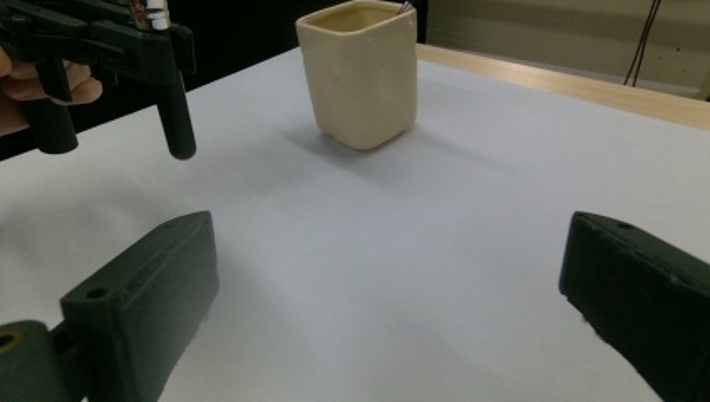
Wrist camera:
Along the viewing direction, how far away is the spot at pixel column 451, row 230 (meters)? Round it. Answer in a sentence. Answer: Looking through the camera, the spot at pixel column 451, row 230 is about 0.25 m away.
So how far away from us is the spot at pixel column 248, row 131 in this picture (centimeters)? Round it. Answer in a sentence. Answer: The spot at pixel column 248, row 131 is at a depth of 40 cm.
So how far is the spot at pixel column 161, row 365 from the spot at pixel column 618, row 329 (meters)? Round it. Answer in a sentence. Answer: The spot at pixel column 618, row 329 lies at a distance from the spot at pixel column 161, row 365 of about 0.09 m.
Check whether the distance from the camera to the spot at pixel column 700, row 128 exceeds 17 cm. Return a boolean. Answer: true
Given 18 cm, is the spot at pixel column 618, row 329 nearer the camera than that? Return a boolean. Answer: true
